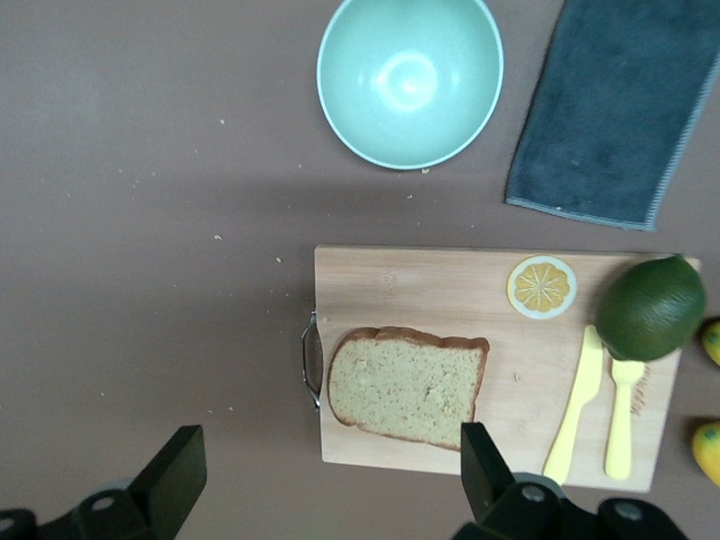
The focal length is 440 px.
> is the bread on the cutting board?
Yes, it is.
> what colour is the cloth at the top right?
The cloth is dark blue.
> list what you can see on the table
There's a bowl, a cloth, a cutting board, a slice of bread, a citrus slice, a green avocado-like fruit, two yellow utensils, and two yellowish items at the right edge.
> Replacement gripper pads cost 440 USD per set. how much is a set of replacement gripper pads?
A set of replacement gripper pads costs 440 USD.
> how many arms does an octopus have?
Eight arms.
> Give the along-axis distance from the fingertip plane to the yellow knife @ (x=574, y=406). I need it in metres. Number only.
0.230
